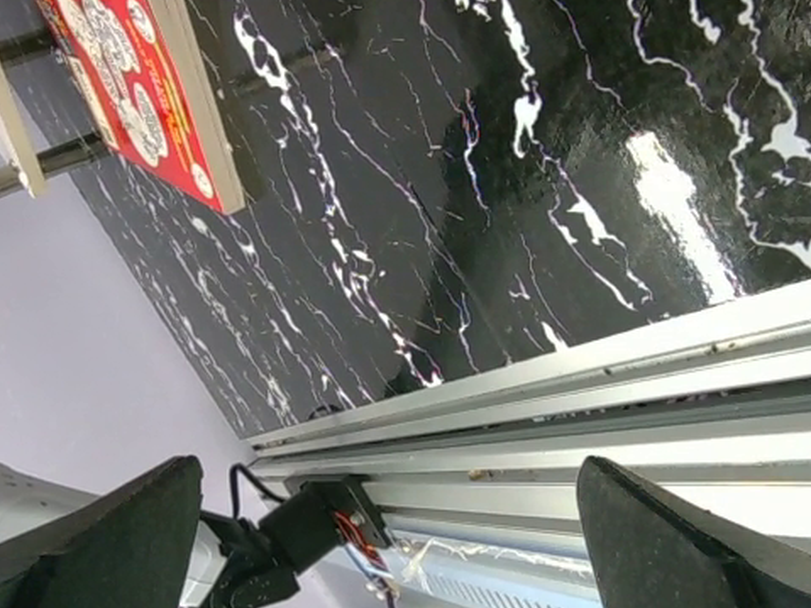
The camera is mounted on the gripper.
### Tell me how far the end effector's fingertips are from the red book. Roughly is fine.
351 mm.

